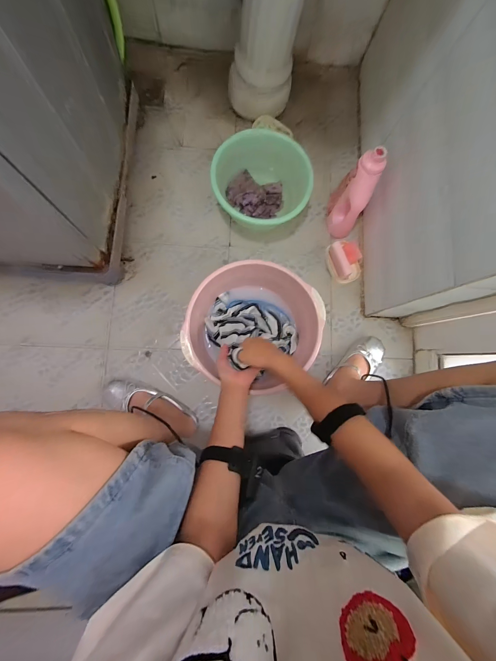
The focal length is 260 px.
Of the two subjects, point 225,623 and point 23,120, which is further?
point 23,120

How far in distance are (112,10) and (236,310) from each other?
745 mm

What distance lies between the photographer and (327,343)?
0.74 meters

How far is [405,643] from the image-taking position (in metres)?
0.17

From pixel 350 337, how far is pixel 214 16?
0.99 m

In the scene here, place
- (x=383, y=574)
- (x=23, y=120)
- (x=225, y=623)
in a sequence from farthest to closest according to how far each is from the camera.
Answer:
(x=23, y=120) → (x=383, y=574) → (x=225, y=623)

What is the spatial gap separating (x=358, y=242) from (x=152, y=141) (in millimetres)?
697

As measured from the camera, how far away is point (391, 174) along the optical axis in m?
0.63

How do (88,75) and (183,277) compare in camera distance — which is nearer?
(88,75)

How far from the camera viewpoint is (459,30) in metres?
0.47

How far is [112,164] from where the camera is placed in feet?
1.95

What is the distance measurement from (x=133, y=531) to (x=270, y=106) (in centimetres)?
103.3

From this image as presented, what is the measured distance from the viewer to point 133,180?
73.6cm

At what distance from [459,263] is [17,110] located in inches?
27.56

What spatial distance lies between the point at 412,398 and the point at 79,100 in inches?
30.44

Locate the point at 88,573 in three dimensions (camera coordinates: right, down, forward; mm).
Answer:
(-151, 230, 241)

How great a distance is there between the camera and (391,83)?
0.66m

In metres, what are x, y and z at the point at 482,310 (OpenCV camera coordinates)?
(0.482, -0.040, 0.525)

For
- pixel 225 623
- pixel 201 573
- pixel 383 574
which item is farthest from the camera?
pixel 201 573

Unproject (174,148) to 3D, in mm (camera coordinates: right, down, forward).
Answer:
(-224, -551, 774)

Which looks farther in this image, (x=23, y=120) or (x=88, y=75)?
(x=88, y=75)

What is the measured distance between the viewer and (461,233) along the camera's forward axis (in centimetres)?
44.8

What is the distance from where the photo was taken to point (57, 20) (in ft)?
1.28
